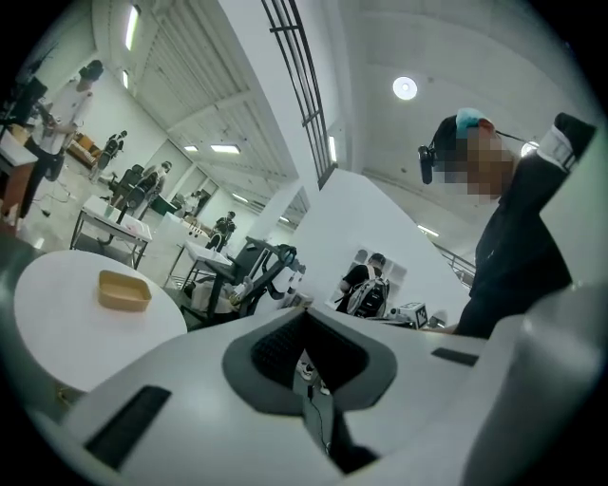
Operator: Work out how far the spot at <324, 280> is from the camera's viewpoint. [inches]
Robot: 97.3
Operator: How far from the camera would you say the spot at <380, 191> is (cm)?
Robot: 294.6
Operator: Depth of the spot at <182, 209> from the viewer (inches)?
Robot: 154.5
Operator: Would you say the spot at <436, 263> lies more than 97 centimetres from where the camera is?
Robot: yep
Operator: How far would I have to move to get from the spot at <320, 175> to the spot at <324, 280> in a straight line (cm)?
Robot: 260.5
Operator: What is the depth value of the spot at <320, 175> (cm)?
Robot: 350.5
